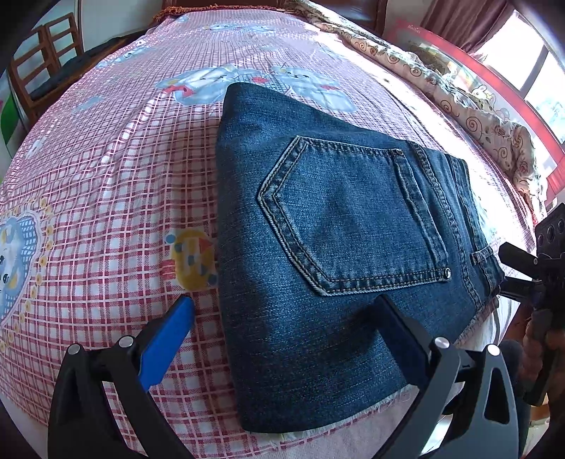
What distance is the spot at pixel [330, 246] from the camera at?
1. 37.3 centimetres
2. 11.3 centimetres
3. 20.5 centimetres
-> 2
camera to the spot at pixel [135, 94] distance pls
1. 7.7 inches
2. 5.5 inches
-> 1
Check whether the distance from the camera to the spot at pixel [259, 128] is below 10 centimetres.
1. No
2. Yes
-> 1
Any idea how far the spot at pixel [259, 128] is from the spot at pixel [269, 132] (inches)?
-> 0.3 inches.
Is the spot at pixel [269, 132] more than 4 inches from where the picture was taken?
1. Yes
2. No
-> 1
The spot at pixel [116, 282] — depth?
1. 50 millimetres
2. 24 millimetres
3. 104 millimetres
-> 3
